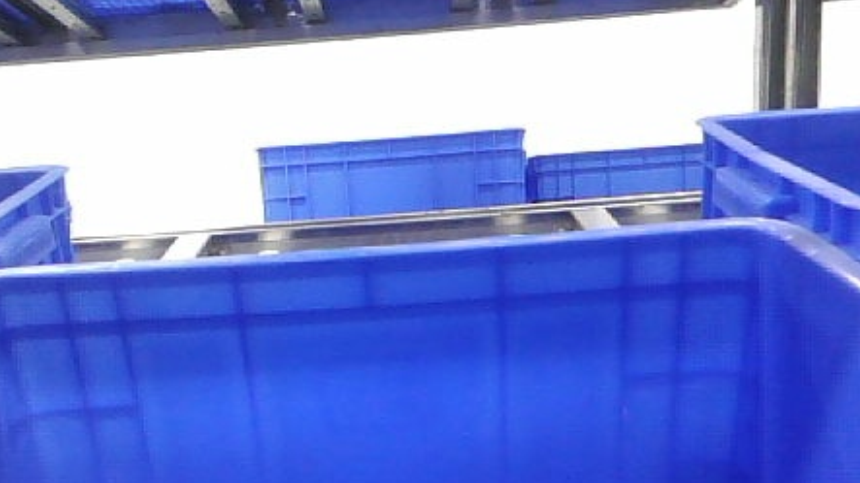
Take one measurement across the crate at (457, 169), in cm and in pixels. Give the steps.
Actual size ≈ 41.8 cm
Edge pixels: (263, 185), (522, 166)
Size in pixels = √((522 - 263)² + (185 - 166)²) = 260 px
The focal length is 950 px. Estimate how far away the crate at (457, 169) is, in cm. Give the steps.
Depth = focal length × actual size / size in pixels = 950 × 41.8 / 260 = 152.7 cm
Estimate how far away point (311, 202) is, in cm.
154.9
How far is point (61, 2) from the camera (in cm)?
185.0
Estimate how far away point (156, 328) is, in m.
0.516
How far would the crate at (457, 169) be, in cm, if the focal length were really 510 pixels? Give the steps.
Depth = focal length × actual size / size in pixels = 510 × 41.8 / 260 = 82.0 cm
